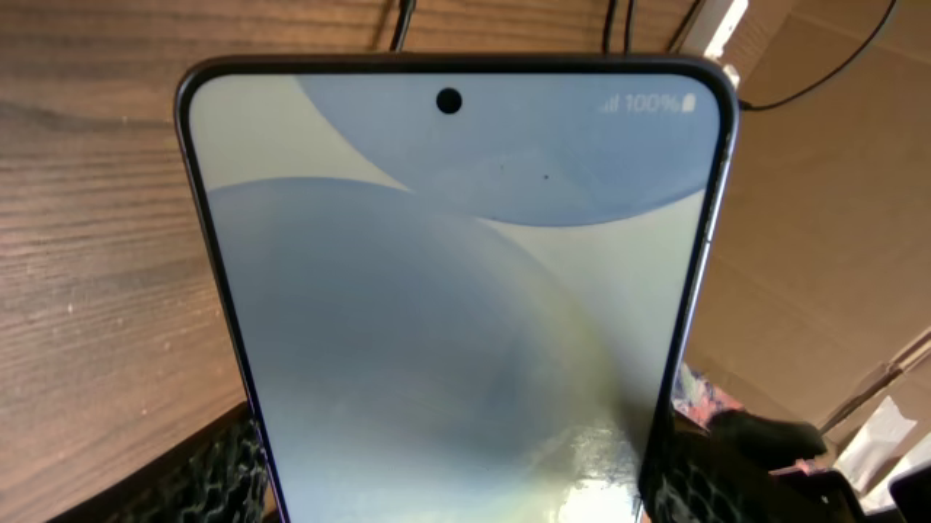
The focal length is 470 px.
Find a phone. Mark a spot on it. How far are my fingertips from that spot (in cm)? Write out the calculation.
Where the fingertips would meet: pixel (461, 429), depth ~ 9.5 cm
Phone: pixel (457, 202), depth ~ 6.9 cm
Ahead = object depth - fingertip depth = 6.9 - 9.5 = -2.6 cm
Right of the fingertips ~ 0.0 cm
Down from the fingertips ~ -4.2 cm
Distance = sqrt(ahead**2 + right**2 + down**2) = sqrt((-2.6)**2 + 0.0**2 + (-4.2)**2) = 4.9 cm
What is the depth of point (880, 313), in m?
0.744
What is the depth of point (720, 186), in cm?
6.6
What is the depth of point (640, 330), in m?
0.076
